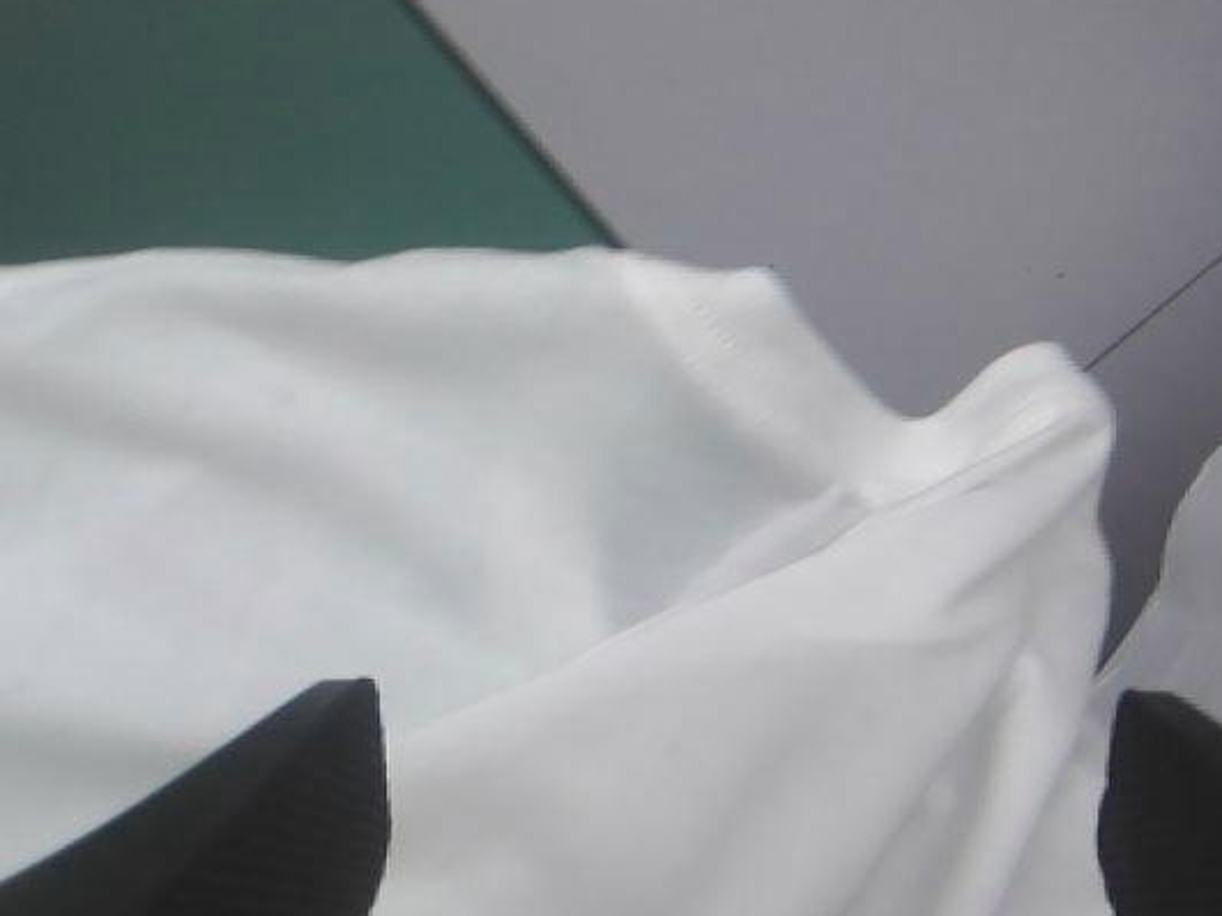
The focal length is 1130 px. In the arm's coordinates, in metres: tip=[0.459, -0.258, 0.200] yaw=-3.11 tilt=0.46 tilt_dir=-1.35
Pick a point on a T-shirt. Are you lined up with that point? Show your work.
T-shirt: at (689, 657)
Spot straight below the gripper: (790, 664)
Error right in the image ≈ -0.022 m
Error up in the image ≈ 0.002 m
Image right, in the arm's axes = (cos(yaw), sin(yaw)) = (cos(-3.11), sin(-3.11)) = (-1.000, -0.032)
Image up, in the arm's axes = (-sin(yaw), cos(yaw)) = (0.032, -1.000)
Move = error right · image right + error up · image up = -0.022 · (-1.000, -0.032) + 0.002 · (0.032, -1.000) = (0.022, -0.001) m
New position = tip + move = (0.459, -0.258) + (0.022, -0.001) = (0.481, -0.259) m
Distance to move = √(0.022² + (-0.001)²) = 0.022 m
Lined up (within 0.02 m)? 0.022 ≥ 0.02, so no
